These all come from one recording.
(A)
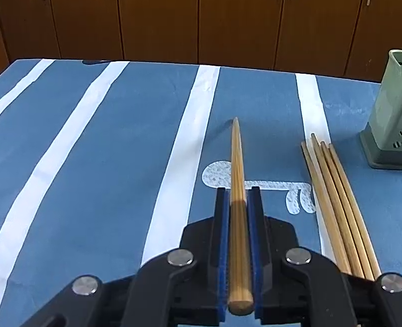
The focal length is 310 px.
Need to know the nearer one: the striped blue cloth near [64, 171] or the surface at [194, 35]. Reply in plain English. The striped blue cloth near [64, 171], by the look of it.
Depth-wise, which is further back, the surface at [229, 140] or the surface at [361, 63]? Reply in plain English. The surface at [361, 63].
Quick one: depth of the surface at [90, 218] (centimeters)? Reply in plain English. Approximately 24.1 cm.
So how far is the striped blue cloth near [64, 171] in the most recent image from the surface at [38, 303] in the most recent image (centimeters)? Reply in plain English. ~13.0 cm
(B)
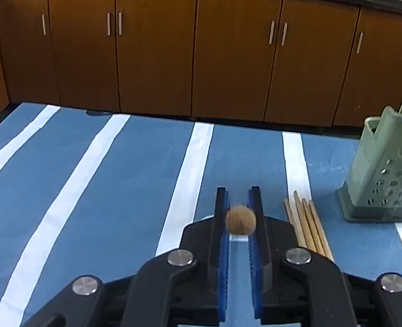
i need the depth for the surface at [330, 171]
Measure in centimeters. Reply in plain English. It's roughly 38.6 cm from the lens.
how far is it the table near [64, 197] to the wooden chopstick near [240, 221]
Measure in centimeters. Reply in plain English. 27.6 cm or so.
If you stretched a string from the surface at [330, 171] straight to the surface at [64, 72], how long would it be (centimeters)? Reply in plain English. Straight line: 149.0 cm.
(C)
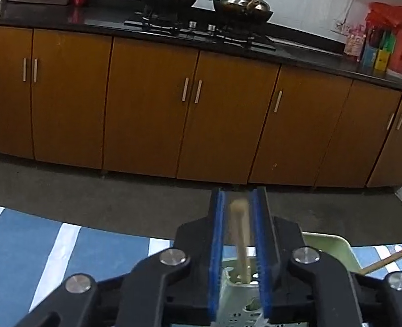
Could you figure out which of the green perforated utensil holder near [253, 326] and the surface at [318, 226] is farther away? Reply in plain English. I'd go with the surface at [318, 226].
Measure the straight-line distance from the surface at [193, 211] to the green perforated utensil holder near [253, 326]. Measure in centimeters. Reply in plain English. ~121.3 cm
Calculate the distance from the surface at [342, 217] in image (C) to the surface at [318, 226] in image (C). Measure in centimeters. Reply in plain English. Looks like 21.3 cm.
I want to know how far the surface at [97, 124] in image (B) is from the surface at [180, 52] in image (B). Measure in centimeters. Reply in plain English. It comes to 103.0 cm.
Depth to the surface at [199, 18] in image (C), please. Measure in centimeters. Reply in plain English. I'd say 149.1 cm.
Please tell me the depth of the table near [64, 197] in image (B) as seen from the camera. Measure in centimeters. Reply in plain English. The depth is 33.1 cm.
